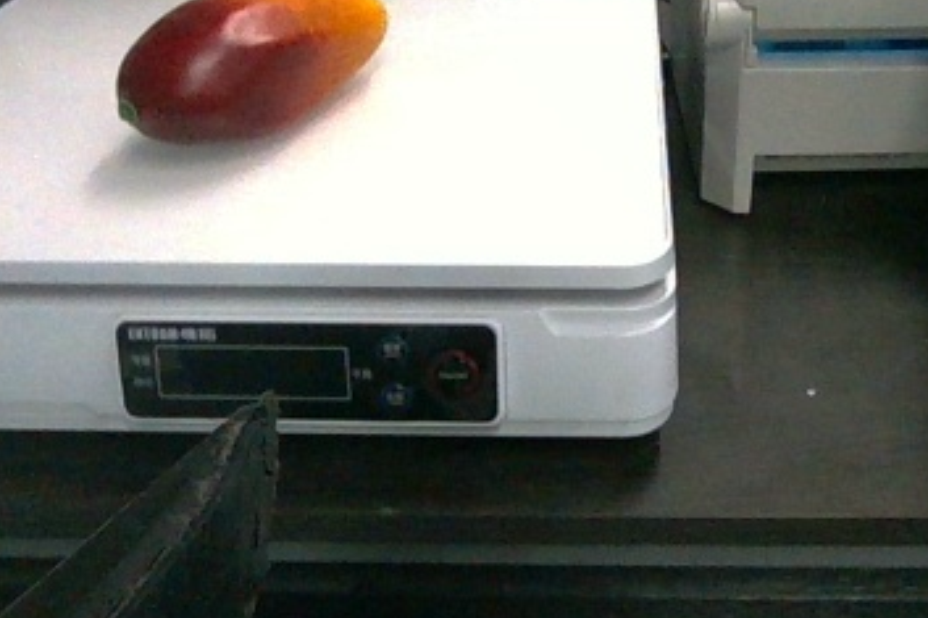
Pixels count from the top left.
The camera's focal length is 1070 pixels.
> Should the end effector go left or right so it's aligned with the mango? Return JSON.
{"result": "left"}
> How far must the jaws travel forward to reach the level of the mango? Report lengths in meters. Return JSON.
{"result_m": 0.293}
